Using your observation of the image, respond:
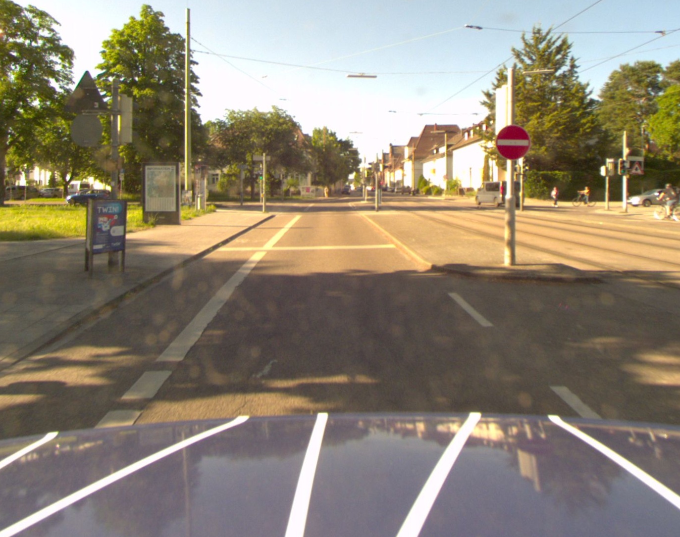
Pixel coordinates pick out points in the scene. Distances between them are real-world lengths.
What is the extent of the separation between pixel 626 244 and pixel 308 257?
28.1 feet

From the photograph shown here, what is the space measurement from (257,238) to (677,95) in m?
27.9

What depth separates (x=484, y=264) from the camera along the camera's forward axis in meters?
8.84

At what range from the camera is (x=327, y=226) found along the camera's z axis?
18.4 metres

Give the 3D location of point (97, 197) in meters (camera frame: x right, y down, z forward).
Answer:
(-21.67, -6.32, 38.89)

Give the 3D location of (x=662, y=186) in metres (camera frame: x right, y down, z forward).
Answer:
(29.90, -7.75, 42.32)

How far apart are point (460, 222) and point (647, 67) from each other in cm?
6128

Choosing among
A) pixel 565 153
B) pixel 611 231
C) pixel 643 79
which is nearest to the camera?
pixel 611 231

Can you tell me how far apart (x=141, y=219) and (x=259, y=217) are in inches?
255

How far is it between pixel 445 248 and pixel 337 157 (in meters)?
66.8

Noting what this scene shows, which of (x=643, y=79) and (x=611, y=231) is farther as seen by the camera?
(x=643, y=79)

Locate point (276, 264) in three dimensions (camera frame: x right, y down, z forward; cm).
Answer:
(-139, -13, 970)

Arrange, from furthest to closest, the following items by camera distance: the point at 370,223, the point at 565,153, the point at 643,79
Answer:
the point at 643,79 > the point at 565,153 > the point at 370,223

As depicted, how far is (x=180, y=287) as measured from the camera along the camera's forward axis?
7707mm

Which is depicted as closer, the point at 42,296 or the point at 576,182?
the point at 42,296

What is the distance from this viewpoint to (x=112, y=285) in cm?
749

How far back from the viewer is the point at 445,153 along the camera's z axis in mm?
77333

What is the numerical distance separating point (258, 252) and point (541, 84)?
141 ft

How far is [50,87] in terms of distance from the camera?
29.3 m

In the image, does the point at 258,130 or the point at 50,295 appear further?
the point at 258,130

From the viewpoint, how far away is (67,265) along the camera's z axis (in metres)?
8.95

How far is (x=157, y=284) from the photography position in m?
7.61

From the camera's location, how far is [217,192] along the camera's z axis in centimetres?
5774
